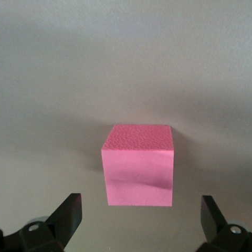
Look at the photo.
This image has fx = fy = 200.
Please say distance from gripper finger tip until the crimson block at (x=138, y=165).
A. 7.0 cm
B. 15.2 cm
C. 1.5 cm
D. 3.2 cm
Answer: D. 3.2 cm
